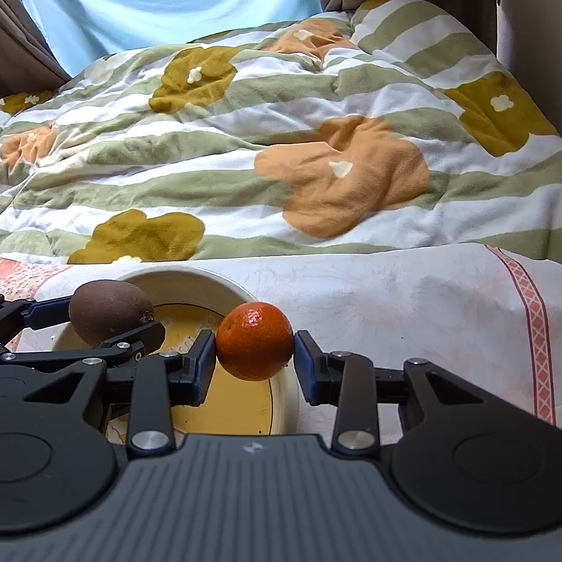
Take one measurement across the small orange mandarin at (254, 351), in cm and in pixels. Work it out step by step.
Physical span ≈ 3.3 cm
Edges: (254, 301), (254, 381)
Span in pixels = 381 − 301 = 80 px
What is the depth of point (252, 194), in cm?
54.9
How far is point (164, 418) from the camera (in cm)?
6.5
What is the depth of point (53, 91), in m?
1.23
